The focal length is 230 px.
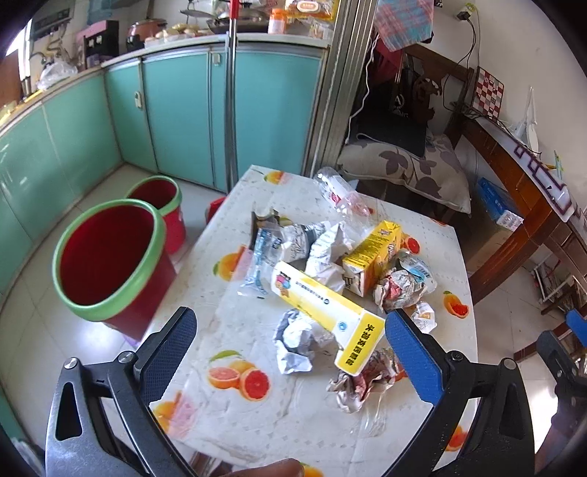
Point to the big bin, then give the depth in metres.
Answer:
(106, 257), 0.387 metres

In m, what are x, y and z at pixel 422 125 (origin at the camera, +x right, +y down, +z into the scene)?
(0.613, -0.531, 0.805)

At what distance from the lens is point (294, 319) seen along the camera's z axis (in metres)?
0.262

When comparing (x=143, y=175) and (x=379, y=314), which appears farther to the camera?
(x=143, y=175)

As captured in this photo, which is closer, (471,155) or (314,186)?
(314,186)

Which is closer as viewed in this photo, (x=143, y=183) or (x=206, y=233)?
(x=206, y=233)

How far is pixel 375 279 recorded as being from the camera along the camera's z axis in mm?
325

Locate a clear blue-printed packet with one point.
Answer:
(259, 266)

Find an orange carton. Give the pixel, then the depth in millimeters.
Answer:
[371,253], 306 millimeters

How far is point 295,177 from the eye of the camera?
500 mm

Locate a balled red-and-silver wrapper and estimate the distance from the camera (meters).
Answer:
(361,382), 0.200 meters

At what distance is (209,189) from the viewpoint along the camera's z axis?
1.103 m

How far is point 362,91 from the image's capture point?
582 mm

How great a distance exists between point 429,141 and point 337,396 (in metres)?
0.928

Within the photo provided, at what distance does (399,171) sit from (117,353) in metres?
1.143

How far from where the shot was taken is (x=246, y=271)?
1.097ft

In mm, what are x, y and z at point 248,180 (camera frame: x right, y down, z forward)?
(-88, -132, 476)

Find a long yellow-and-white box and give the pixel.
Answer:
(325, 306)

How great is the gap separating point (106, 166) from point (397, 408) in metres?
1.770

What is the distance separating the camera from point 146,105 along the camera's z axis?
801 mm

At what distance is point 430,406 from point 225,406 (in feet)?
0.949

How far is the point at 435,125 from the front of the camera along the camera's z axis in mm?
864

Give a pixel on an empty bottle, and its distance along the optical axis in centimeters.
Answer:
[339,193], 40.4 centimeters
